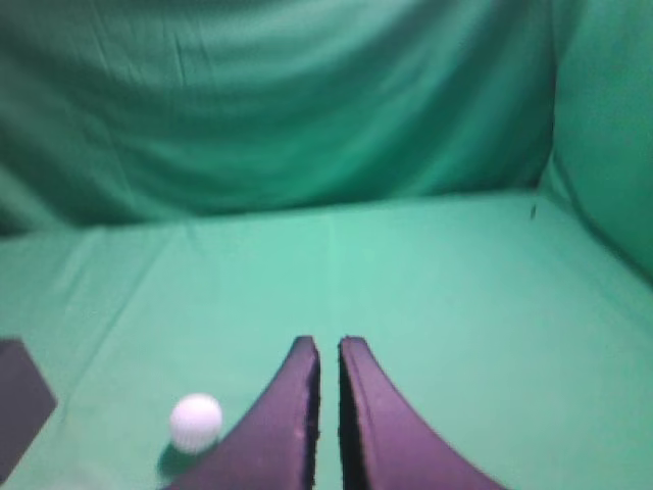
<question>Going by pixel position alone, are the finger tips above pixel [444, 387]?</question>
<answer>Yes.</answer>
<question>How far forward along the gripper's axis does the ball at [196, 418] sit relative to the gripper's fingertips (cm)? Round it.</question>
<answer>About 18 centimetres, forward only.</answer>
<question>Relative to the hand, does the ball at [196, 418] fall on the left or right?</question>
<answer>For the ball at [196, 418], it's left.</answer>
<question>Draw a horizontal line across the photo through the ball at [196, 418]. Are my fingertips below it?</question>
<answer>No.</answer>
